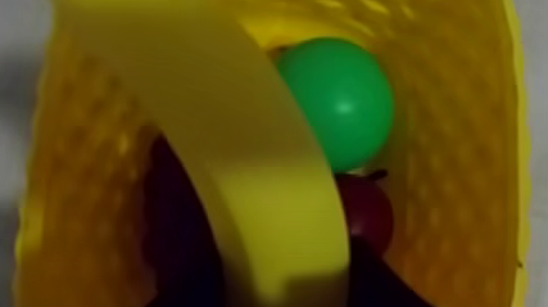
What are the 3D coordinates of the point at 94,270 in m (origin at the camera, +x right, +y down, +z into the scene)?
(-0.078, 0.052, 0.202)

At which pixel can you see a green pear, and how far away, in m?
(339,100), 0.253 m

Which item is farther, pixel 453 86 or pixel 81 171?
pixel 453 86

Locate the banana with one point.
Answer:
(211, 123)

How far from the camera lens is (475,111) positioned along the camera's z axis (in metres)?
0.223

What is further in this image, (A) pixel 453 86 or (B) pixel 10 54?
(B) pixel 10 54

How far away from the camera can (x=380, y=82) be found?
0.263 meters

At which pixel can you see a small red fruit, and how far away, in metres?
[367, 211], 0.249 metres

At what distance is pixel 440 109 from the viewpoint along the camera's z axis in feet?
0.818

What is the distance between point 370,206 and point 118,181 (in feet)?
0.411

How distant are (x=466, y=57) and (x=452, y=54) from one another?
0.45 inches

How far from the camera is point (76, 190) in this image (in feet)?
0.640

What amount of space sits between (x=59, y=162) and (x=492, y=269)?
0.600 ft

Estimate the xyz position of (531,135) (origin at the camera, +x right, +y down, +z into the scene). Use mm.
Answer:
(185, -11, 323)

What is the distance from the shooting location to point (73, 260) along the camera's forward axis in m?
0.188

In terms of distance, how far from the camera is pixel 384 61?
287 millimetres

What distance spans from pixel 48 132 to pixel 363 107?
0.156 meters

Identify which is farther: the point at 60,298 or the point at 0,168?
the point at 0,168

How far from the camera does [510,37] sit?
0.200m

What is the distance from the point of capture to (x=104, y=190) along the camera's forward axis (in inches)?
8.58
